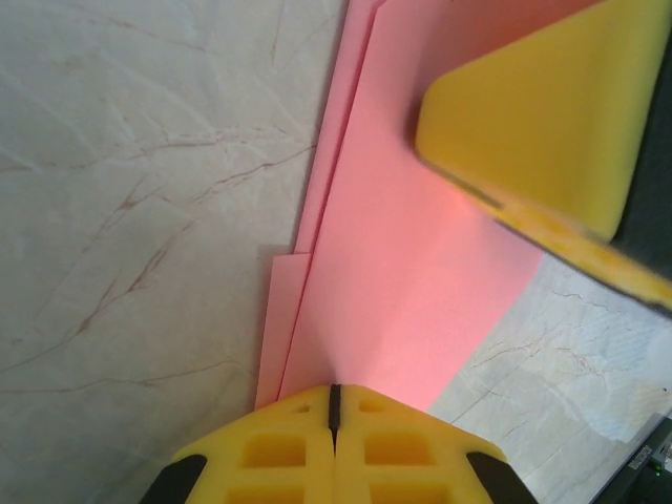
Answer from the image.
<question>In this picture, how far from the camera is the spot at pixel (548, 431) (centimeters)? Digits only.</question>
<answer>19.9</answer>
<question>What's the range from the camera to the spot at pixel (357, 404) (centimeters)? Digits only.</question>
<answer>8.0</answer>
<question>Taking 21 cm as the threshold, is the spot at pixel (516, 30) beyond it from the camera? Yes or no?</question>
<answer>no</answer>
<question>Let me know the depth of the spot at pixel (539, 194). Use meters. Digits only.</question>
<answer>0.060</answer>
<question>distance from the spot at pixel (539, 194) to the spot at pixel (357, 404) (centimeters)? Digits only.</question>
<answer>5.0</answer>
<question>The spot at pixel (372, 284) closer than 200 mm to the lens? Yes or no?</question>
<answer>yes</answer>
